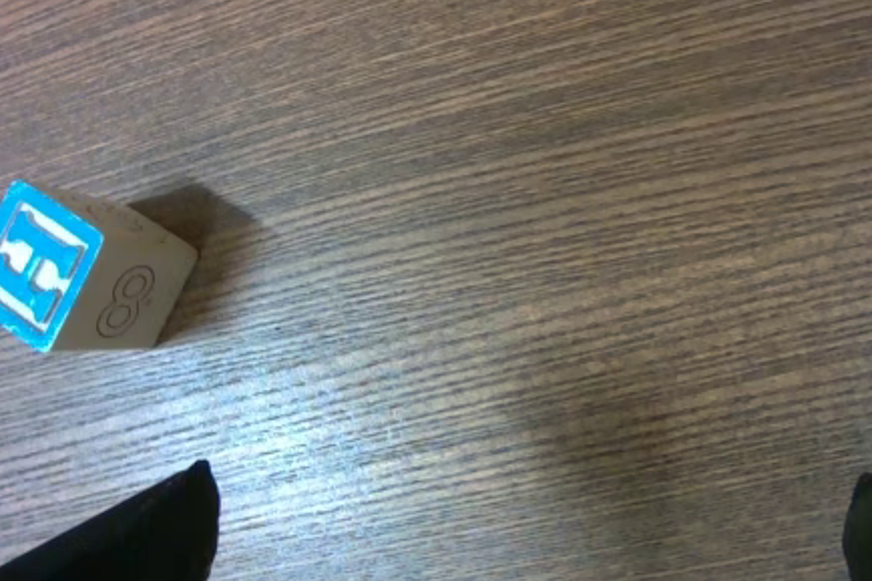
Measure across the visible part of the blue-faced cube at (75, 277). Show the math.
Actual span ≈ 3.6 cm
Edges: (40, 350), (111, 204)
Span in the image = √((111 − 40)² + (350 − 204)²) = 162 px
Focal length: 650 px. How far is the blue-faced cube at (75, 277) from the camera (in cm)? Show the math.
Distance = focal length × actual span ÷ span in the image = 650 × 3.6 ÷ 162 = 14.4 cm
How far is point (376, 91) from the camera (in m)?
0.164
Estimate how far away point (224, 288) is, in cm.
16.7
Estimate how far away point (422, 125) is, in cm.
16.1
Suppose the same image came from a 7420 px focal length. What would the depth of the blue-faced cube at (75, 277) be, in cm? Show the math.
Distance = focal length × actual span ÷ span in the image = 7420 × 3.6 ÷ 162 = 164.9 cm
